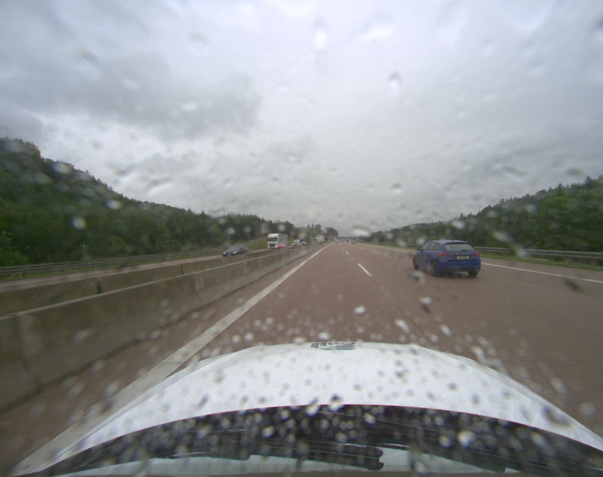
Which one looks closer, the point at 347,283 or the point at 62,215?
the point at 347,283

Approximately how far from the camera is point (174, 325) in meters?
5.23

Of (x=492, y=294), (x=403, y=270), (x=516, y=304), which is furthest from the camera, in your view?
(x=403, y=270)

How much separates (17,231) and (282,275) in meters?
43.8

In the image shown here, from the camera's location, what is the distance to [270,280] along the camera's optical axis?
10363 mm

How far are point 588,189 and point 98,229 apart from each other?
259ft

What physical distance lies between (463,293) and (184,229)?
73.9 meters

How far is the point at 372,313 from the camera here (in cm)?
544

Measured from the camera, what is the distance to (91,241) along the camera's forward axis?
1738 inches

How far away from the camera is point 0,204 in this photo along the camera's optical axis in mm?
38217

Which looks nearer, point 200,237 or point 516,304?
point 516,304

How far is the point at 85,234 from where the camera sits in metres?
45.0

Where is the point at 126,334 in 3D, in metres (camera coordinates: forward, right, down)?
(4.37, -2.56, 1.41)

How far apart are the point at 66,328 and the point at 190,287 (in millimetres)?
2779

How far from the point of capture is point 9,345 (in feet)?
9.97

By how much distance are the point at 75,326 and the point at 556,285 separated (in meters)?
11.4

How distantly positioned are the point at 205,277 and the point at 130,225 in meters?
54.5

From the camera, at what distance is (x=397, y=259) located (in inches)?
751

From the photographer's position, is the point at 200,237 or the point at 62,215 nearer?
the point at 62,215

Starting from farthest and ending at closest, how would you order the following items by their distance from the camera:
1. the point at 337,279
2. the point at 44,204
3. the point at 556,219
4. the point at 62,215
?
1. the point at 44,204
2. the point at 62,215
3. the point at 556,219
4. the point at 337,279

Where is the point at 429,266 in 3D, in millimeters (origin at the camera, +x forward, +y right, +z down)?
(11218, 5533, 1214)

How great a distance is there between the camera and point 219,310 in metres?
6.19

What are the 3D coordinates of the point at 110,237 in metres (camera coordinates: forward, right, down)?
(47.99, -30.53, -0.20)
